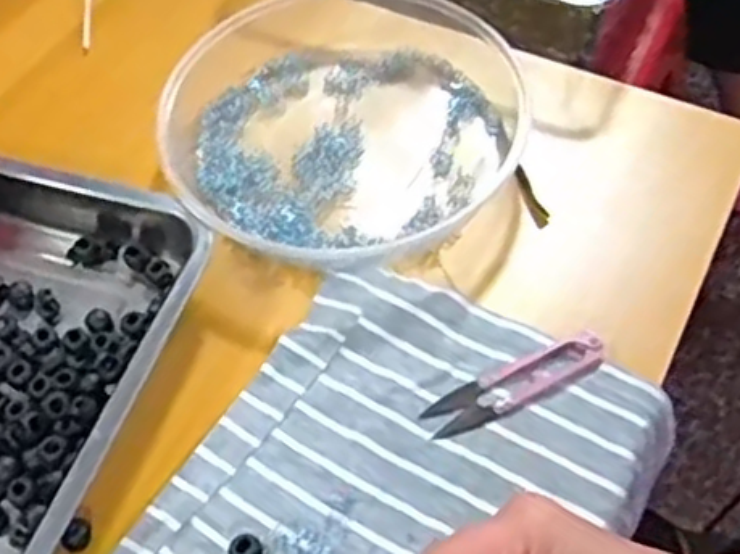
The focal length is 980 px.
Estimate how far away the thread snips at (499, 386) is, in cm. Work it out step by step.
Edges: (420, 420), (598, 339)
Real size: about 10.4 cm
Apparent size = sqrt((598 - 420)^2 + (420 - 339)^2) = 196 px
Depth = focal length * real size / apparent size = 980 * 10.4 / 196 = 52.0 cm
